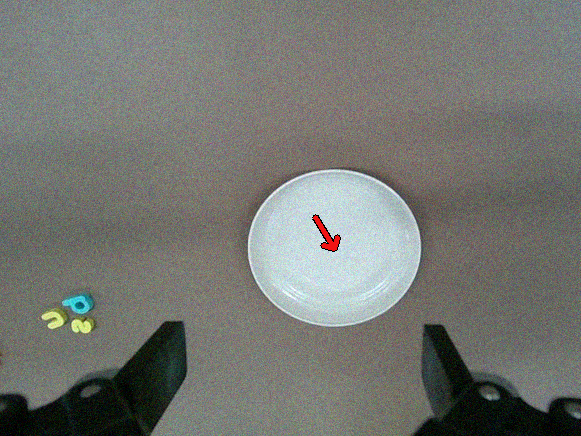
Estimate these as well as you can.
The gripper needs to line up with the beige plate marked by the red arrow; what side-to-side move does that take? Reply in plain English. The horizontal offset in the image from the tool tip to the beige plate marked by the red arrow is 1.4 cm right.
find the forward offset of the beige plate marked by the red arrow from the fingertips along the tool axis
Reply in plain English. Along the gripper's pointing direction, the beige plate marked by the red arrow lies ahead of the fingertips by 31.9 cm.
